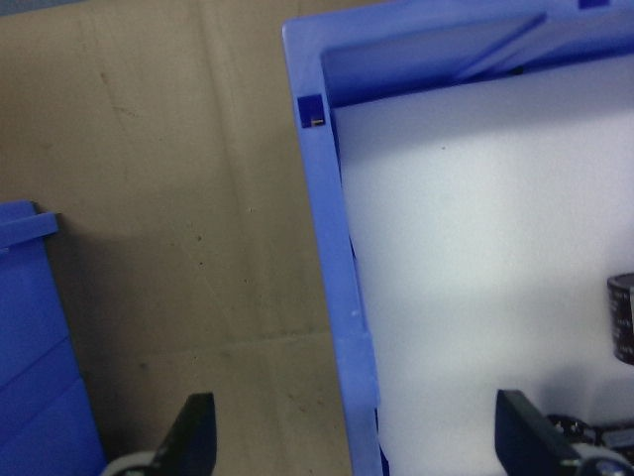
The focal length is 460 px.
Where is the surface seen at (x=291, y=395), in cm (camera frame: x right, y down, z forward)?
(-2.0, 11.0, 31.9)

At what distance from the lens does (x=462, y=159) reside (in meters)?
0.285

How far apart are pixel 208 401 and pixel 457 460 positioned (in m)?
0.237

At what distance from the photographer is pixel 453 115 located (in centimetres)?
28.0

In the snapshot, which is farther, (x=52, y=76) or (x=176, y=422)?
(x=52, y=76)

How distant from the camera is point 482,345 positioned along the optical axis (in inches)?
12.16

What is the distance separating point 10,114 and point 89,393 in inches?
7.63

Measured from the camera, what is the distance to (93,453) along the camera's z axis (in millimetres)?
318

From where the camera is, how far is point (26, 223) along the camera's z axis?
10.59 inches

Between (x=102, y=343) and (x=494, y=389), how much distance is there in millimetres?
271

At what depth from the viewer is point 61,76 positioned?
28.5 cm

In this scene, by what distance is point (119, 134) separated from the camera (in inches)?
11.45

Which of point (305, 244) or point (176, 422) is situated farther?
point (305, 244)

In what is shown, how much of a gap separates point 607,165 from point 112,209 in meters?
0.317

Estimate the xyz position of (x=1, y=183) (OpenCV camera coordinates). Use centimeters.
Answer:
(-20.8, -3.5, 29.7)

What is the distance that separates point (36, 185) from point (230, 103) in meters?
0.139

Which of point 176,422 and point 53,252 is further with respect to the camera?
point 53,252

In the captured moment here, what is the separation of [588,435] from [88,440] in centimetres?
34.1

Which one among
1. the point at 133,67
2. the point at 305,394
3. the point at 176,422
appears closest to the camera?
the point at 176,422

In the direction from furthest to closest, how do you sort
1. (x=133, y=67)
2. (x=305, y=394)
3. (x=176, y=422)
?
1. (x=305, y=394)
2. (x=133, y=67)
3. (x=176, y=422)

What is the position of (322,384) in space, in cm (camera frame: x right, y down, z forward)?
(0.1, 10.2, 31.7)

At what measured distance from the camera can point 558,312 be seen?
30.4 cm

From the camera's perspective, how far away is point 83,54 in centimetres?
28.2
